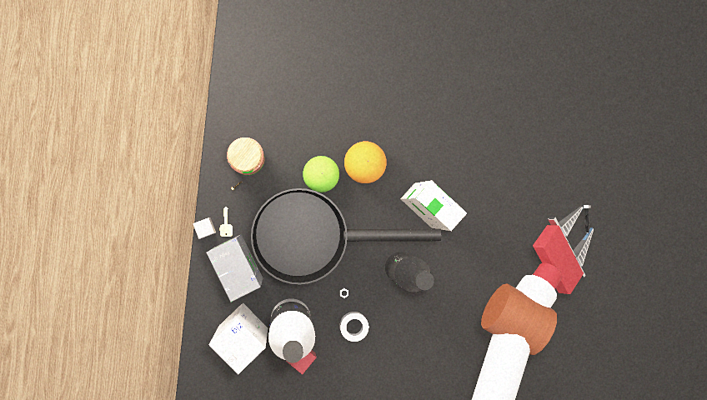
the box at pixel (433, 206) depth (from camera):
1.2 m.
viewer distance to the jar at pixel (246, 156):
1.2 m.
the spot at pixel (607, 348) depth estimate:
1.4 m.
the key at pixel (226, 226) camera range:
1.3 m.
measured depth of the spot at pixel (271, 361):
1.3 m.
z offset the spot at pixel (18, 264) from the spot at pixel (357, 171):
0.7 m.
